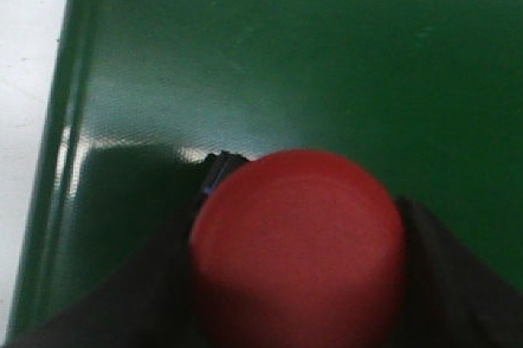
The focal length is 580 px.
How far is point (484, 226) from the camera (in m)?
0.19
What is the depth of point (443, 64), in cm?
19.3
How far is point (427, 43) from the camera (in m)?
0.19
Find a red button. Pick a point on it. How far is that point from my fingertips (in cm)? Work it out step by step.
Where the fingertips would meet: pixel (297, 275), depth: about 11.6 cm
Red button: pixel (299, 243), depth: about 9.8 cm
Ahead = object depth - fingertip depth = 9.8 - 11.6 = -1.8 cm
Right of the fingertips: about 0.1 cm
Down from the fingertips: about -1.1 cm
Total distance = sqrt(ahead^2 + right^2 + down^2) = sqrt((-1.8)^2 + 0.1^2 + (-1.1)^2) = 2.1 cm
